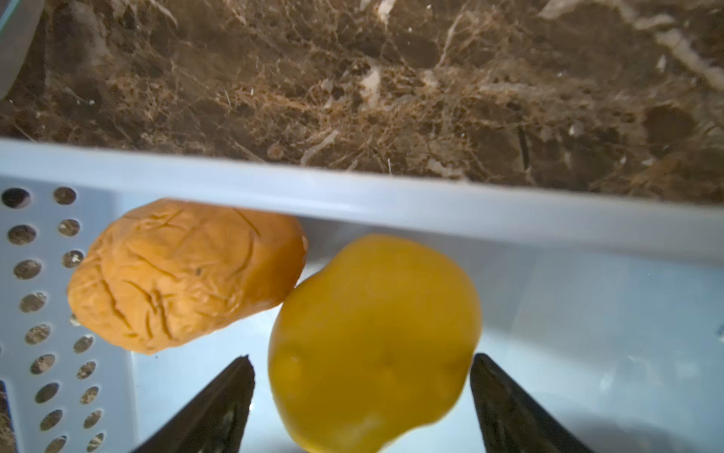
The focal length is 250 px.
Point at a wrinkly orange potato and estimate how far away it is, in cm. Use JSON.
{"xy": [184, 266], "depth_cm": 8.0}
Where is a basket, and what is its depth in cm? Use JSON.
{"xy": [604, 334], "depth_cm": 10.7}
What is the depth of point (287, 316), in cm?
8.5
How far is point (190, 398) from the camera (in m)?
0.156
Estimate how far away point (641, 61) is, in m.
0.093
